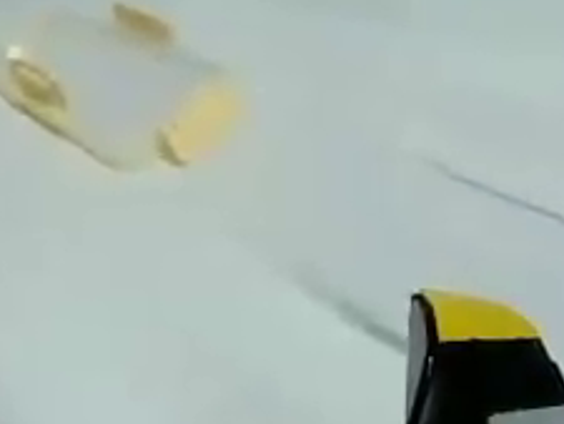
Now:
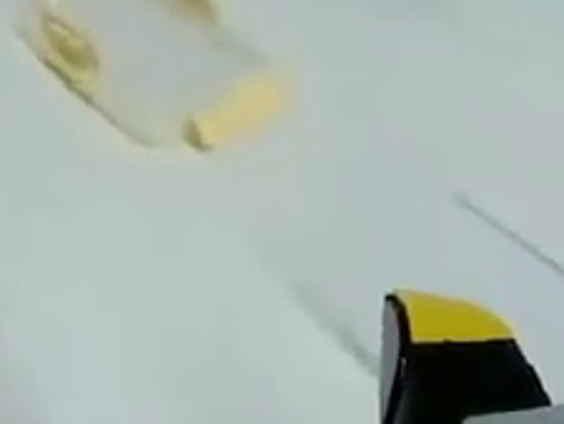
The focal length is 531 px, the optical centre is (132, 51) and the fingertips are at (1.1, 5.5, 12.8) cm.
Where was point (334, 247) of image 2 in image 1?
[316, 229]
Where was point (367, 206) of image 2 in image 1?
[342, 188]
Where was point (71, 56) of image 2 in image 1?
[39, 96]
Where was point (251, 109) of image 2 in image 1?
[209, 117]
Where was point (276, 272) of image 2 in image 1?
[261, 260]
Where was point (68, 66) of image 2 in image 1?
[38, 105]
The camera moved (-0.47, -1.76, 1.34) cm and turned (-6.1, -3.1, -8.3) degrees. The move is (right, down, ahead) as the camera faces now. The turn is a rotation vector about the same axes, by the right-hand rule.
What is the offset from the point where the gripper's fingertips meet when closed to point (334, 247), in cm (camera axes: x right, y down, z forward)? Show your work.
In image 1: (316, 229)
Lens distortion: noticeable, but triangulation still works here
Corrected for the turn = (316, 229) rotated by (6.1, 3.1, 8.3) degrees = (319, 197)
Parallax in y = 197 - 247 = -50 px
Pixels from centre = 197 - 51 = 146 px
Depth = (focal length * move down - pixels from centre * move ahead) / parallax = (531 * (-1.76) - 146 * 1.34) / (-50) = (-934.56 - 195.64) / (-50) = -1130.2 / (-50) = 22.6 cm
Right of the camera ≈ 9.5 cm
Down from the camera ≈ 9.3 cm
From the fingertips = (right, down, depth) - fingertips = (9.5, 9.3, 22.6) - (1.1, 5.5, 12.8) = (8.4, 3.8, 9.8) cm
Between the fingers? no
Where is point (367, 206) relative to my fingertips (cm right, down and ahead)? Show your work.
In image 1: (342, 188)
Lens distortion: noticeable, but triangulation still works here
Corrected for the turn = (342, 188) rotated by (6.1, 3.1, 8.3) degrees = (352, 162)
Parallax in y = 162 - 206 = -44 px
Pixels from centre = 162 - 51 = 111 px
Depth = (focal length * move down - pixels from centre * move ahead) / parallax = (531 * (-1.76) - 111 * 1.34) / (-44) = (-934.56 - 148.74) / (-44) = -1083.3 / (-44) = 24.6 cm
Right of the camera ≈ 12.0 cm
Down from the camera ≈ 8.0 cm
From the fingertips = (right, down, depth) - fingertips = (12.0, 8.0, 24.6) - (1.1, 5.5, 12.8) = (10.9, 2.5, 11.8) cm
Between the fingers? no
